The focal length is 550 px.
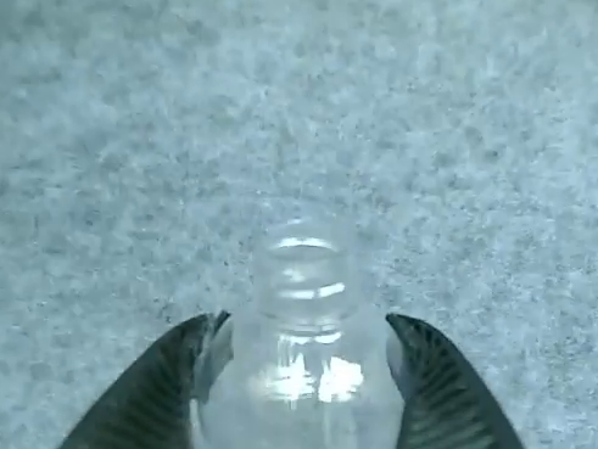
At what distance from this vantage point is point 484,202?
0.640 feet

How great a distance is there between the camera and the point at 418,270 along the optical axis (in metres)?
0.198

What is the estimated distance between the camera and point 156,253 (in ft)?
0.626

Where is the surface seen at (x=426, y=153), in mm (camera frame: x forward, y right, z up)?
(191, 45, 25)

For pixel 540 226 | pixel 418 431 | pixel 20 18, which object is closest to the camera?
pixel 418 431

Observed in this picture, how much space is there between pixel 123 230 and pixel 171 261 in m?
0.019

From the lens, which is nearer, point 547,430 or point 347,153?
point 347,153

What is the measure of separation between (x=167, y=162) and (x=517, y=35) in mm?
127

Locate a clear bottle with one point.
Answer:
[302, 358]

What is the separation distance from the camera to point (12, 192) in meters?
0.185

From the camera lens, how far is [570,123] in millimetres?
192

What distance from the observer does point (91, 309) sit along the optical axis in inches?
7.57

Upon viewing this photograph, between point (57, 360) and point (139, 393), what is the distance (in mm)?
116

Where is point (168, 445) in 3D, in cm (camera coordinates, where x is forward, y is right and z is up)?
(8.6, -2.0, -3.4)

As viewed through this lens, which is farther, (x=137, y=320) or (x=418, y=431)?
(x=137, y=320)

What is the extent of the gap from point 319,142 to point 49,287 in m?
0.104

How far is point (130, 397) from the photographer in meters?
0.094

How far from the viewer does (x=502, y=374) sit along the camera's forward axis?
20.6cm
